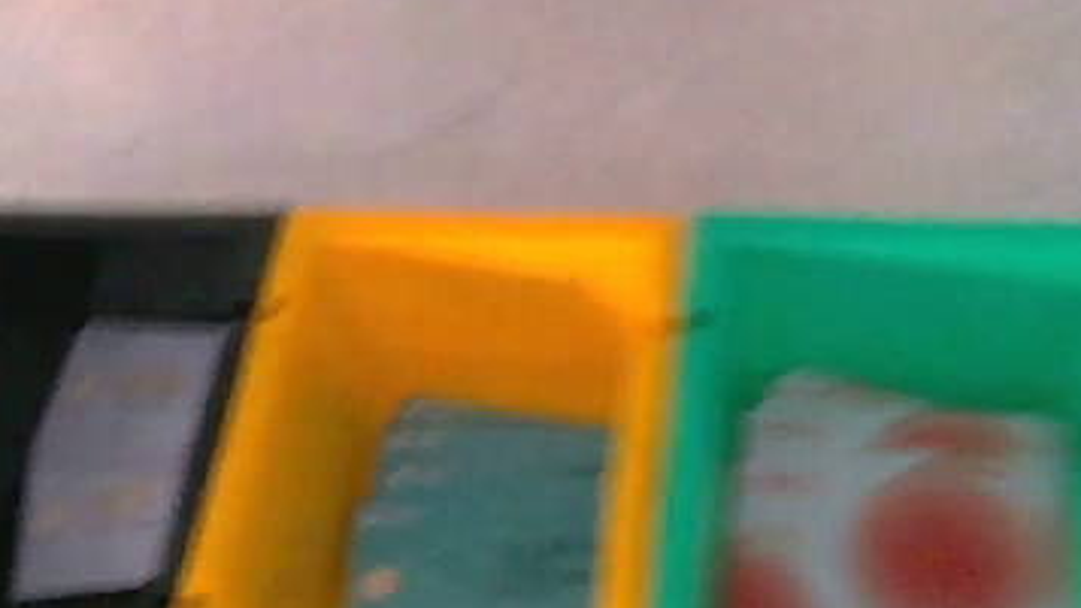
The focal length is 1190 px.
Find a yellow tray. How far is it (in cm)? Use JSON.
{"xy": [516, 313], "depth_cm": 36.9}
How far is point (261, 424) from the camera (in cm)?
33.7
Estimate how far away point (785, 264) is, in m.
0.32
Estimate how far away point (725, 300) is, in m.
0.33
